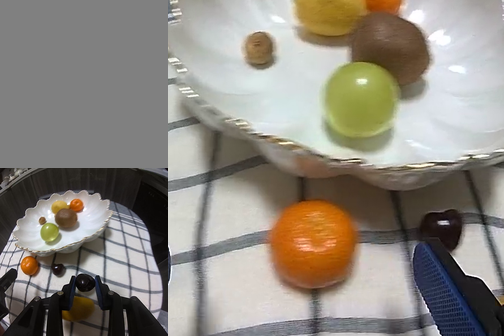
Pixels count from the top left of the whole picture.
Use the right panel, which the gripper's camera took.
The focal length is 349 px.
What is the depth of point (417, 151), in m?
0.224
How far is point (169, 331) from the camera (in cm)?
15.8
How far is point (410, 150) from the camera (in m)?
0.226
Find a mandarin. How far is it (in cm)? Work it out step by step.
Location: (312, 244)
Opposite edges: (307, 199), (321, 288)
Size in pixels = √((321 - 307)² + (288 - 199)²) = 90 px
True size ≈ 4.5 cm
Depth = focal length × true size / size in pixels = 349 × 4.5 / 90 = 17.4 cm
